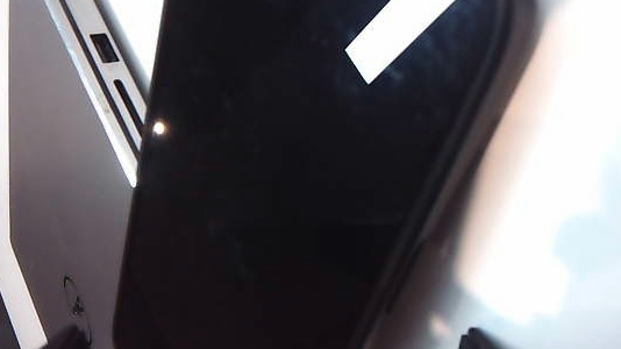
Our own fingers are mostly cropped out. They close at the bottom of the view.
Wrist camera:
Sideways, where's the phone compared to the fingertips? The left/right gap between the gripper fingers and the phone measures 12 mm to the right.
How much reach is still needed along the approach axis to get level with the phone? The gripper's remaining advance to be level with the phone is 22 mm.
